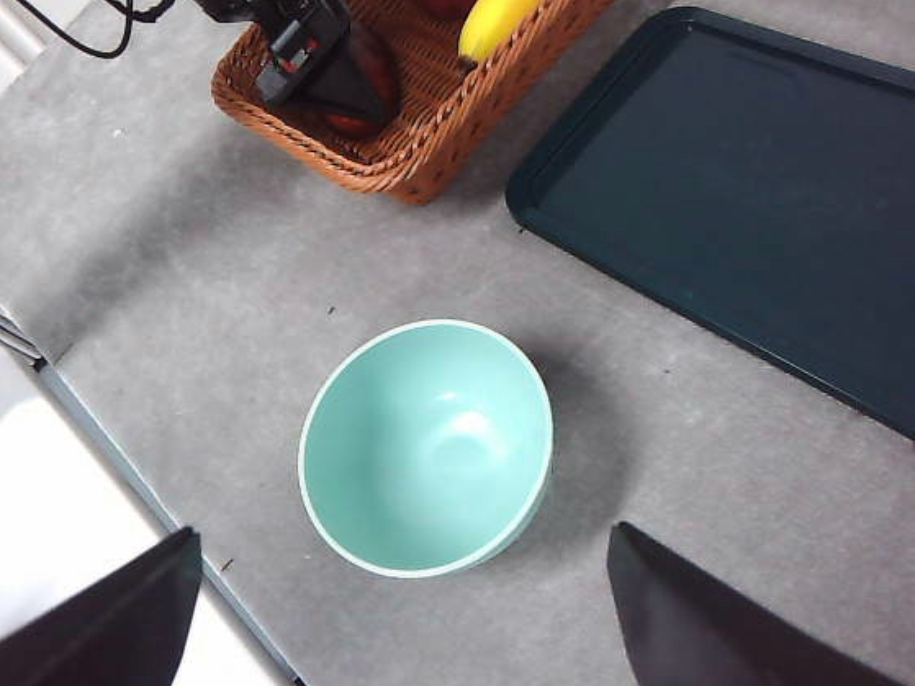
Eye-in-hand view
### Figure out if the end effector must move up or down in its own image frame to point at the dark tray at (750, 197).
Up.

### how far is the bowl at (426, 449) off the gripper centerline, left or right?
Right by 1.1 cm.

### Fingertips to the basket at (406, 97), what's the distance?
Around 41.8 cm.

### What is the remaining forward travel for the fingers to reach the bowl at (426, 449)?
Around 22.6 cm.

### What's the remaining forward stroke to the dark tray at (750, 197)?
Around 27.1 cm.

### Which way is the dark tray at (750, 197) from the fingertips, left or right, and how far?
Right by 17.2 cm.

